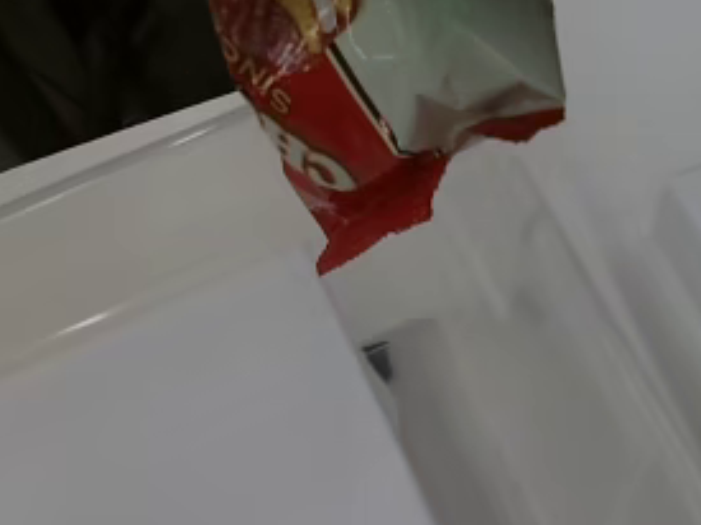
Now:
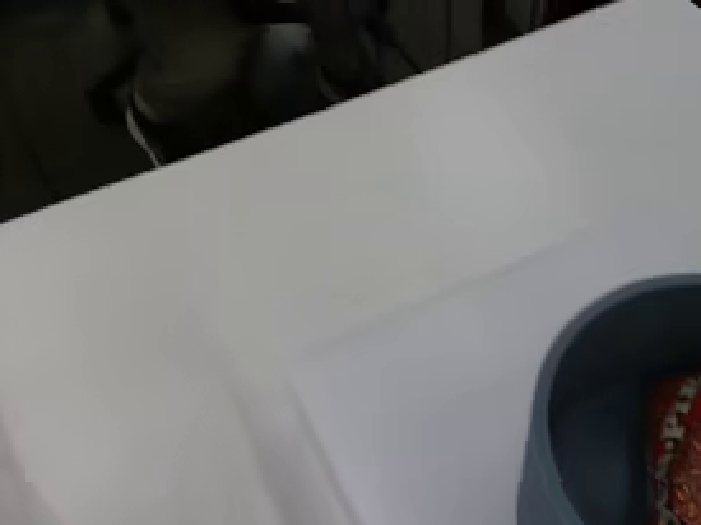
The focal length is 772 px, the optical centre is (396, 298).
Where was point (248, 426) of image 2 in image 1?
[624, 237]
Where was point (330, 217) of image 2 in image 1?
[694, 43]
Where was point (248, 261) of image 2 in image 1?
[612, 84]
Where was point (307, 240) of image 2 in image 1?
[671, 65]
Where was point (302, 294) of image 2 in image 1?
[669, 117]
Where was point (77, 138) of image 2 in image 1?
out of view
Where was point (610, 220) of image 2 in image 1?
out of view
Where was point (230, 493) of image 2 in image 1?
[612, 292]
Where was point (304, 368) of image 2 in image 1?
[677, 187]
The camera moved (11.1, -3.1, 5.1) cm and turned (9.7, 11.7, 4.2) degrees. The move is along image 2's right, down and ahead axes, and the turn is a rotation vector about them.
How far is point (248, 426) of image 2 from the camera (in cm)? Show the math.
Same point in image 1: (624, 237)
Lens distortion: small
Corrected for the turn = (624, 237) rotated by (-9.7, -11.7, -4.2) degrees = (460, 358)
Parallax in x = 460 − 248 = 212 px
Pixels from centre = 460 − 396 = 64 px
Depth = (focal length × move right − pixels from centre × move ahead) / parallax = (772 × 11.1 − 64 × 5.1) / 212 = (8569.2 − 326.4) / 212 = 8242.8 / 212 = 38.9 cm
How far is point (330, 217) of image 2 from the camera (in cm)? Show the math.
Same point in image 1: (694, 43)
Lens distortion: small
Corrected for the turn = (694, 43) rotated by (-9.7, -11.7, -4.2) degrees = (503, 177)
Parallax in x = 503 − 330 = 173 px
Pixels from centre = 503 − 396 = 107 px
Depth = (focal length × move right − pixels from centre × move ahead) / parallax = (772 × 11.1 − 107 × 5.1) / 173 = (8569.2 − 545.7) / 173 = 8023.5 / 173 = 46.4 cm
